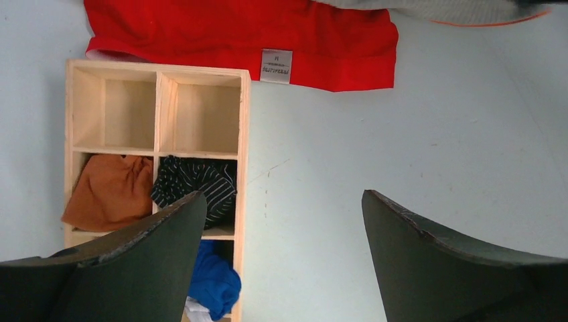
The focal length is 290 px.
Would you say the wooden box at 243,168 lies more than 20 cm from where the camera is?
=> Yes.
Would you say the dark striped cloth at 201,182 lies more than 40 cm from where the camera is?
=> No.
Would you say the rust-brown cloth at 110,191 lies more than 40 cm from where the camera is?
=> No.
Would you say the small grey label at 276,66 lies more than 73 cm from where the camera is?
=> No.
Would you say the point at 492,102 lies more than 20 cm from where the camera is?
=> Yes.
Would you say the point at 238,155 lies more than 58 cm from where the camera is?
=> No.
